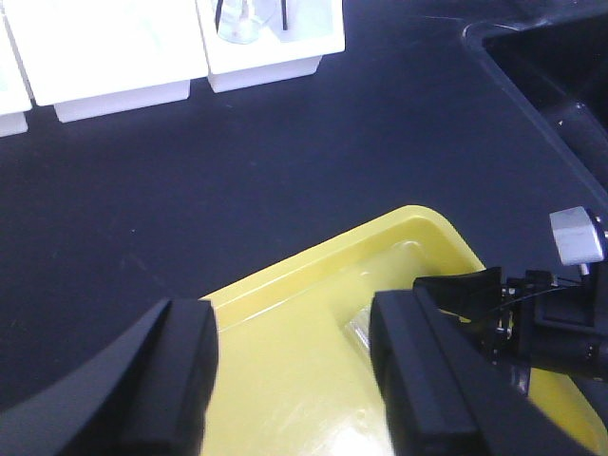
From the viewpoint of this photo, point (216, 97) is 52.0 cm away.
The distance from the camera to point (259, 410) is 36.5 cm.
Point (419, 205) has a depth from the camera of 49.8 cm.
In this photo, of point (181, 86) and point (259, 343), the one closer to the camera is point (259, 343).
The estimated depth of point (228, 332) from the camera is 39.0 cm.
